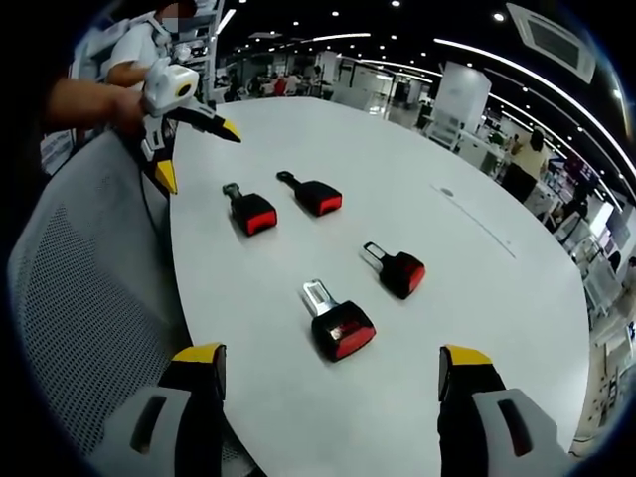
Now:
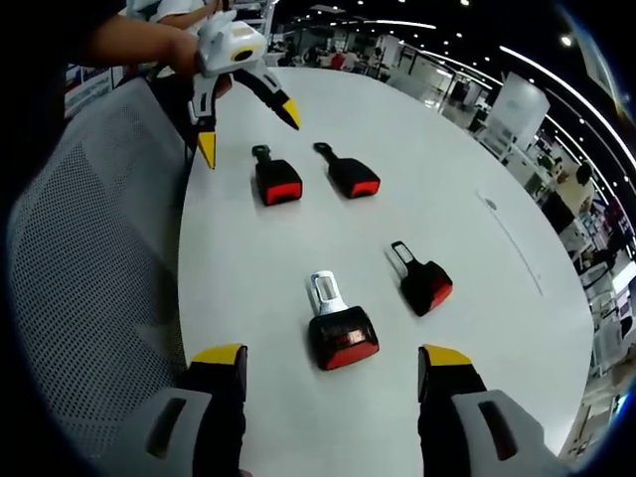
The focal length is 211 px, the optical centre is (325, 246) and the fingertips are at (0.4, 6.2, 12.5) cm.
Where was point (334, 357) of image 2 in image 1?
[339, 347]
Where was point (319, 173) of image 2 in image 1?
[287, 199]
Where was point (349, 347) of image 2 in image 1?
[350, 336]
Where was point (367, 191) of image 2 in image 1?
[332, 206]
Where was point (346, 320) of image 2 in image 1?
[342, 314]
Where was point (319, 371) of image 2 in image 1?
[329, 362]
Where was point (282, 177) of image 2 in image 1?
[257, 208]
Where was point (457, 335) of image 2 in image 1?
[441, 309]
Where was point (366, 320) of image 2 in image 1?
[359, 311]
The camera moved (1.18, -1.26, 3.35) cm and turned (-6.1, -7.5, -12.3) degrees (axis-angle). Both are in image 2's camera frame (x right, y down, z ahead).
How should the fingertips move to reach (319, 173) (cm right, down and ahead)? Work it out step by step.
Match in image 1: (287, 199)
Lens distortion: small
Without the rotation = (287, 199) rotated by (6.1, 7.5, 12.3) degrees = (328, 171)
Disparity in x = 328 - 319 = 9 px, too small to triangulate
Depth ~ 31.5 cm
Right of the camera ~ -0.9 cm
Down from the camera ~ -11.4 cm
Offset = (right, down, depth) - fingertips = (-0.9, -11.4, 31.5) - (0.4, 6.2, 12.5) = (-1.3, -17.6, 19.0) cm
Would the fingertips close on that exact spot? no
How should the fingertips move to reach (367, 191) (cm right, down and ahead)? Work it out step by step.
Match in image 1: (332, 206)
Lens distortion: small
Without the rotation = (332, 206) rotated by (6.1, 7.5, 12.3) degrees = (372, 187)
Disparity in x = 372 - 367 = 5 px, too small to triangulate
Depth ~ 28.6 cm
Right of the camera ~ 5.9 cm
Down from the camera ~ -7.8 cm
Offset = (right, down, depth) - fingertips = (5.9, -7.8, 28.6) - (0.4, 6.2, 12.5) = (5.5, -14.0, 16.1) cm
Would the fingertips close on that exact spot? no
